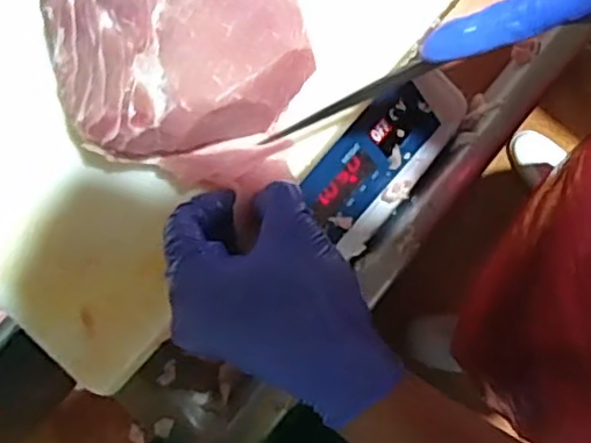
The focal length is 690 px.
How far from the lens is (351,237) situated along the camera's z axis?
548mm

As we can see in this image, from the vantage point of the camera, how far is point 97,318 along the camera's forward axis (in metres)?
0.427

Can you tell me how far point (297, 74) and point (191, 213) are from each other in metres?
0.094

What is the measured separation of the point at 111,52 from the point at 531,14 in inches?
8.79

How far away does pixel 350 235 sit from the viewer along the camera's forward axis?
548 mm

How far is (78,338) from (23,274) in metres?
0.050

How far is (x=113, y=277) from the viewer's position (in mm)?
429

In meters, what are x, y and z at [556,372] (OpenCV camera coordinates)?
(0.195, 0.111, 0.504)

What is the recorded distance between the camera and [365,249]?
0.555 meters

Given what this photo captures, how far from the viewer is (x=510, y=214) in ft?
4.362

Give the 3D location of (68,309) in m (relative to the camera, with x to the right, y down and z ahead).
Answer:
(-0.124, 0.046, 0.427)

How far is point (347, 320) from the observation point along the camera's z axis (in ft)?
1.066

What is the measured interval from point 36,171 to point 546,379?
394 mm

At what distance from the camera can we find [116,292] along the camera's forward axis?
1.406 feet

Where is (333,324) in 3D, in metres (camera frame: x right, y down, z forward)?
(0.019, 0.045, 0.321)

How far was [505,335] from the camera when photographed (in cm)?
68.9

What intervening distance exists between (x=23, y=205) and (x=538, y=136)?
44.64 inches
